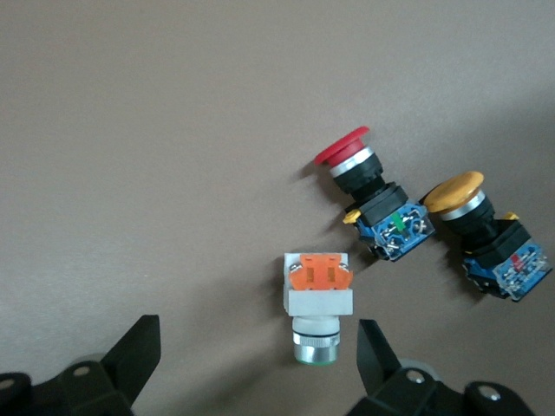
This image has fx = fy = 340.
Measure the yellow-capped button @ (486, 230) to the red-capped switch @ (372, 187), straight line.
They're about 7.3 cm apart.
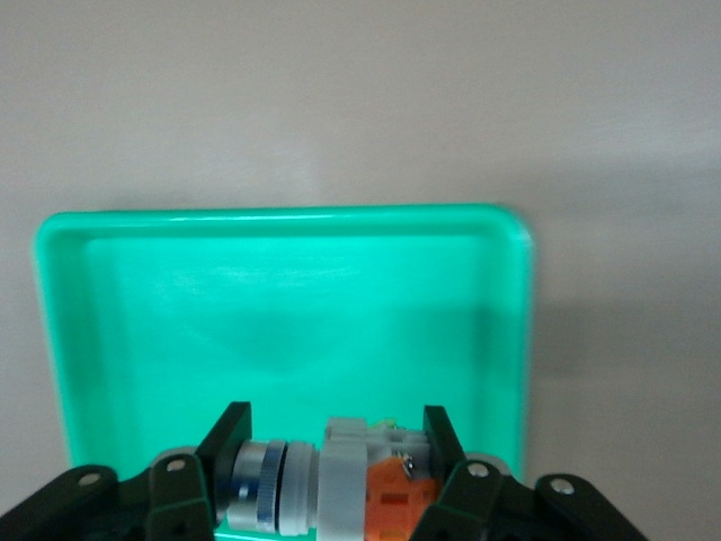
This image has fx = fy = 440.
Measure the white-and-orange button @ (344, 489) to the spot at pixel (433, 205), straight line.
They're about 18.2 cm apart.
